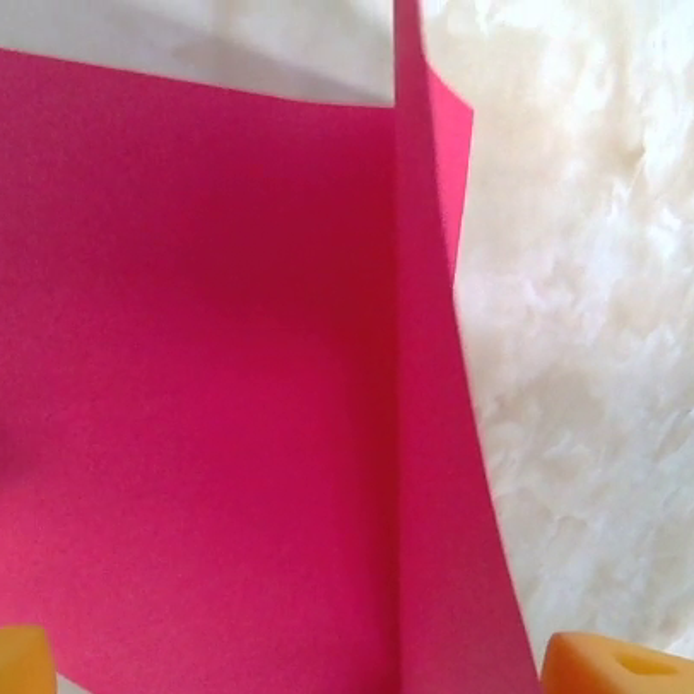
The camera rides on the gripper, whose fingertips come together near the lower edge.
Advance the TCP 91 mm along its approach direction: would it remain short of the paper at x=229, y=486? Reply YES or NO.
NO.

